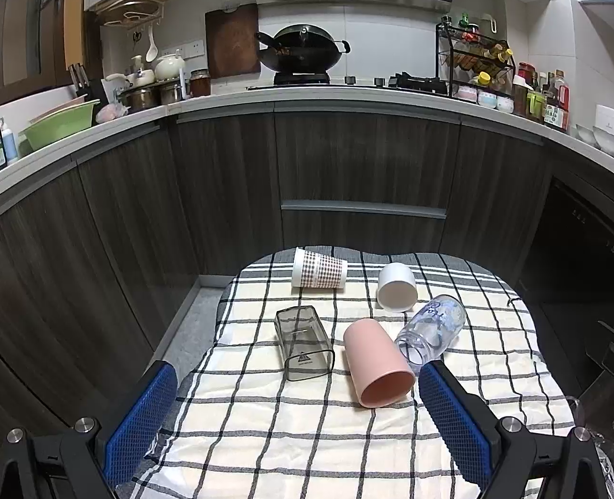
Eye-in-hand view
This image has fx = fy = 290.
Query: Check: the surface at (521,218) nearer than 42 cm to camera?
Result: No.
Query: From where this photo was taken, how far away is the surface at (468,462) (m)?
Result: ~0.06 m.
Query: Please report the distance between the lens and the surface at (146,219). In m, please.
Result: ~0.83 m.
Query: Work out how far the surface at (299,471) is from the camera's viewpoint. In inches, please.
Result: ~10 in.
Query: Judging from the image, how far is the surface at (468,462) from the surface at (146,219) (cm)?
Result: ~97 cm.
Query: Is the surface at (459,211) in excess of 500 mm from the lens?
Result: Yes.
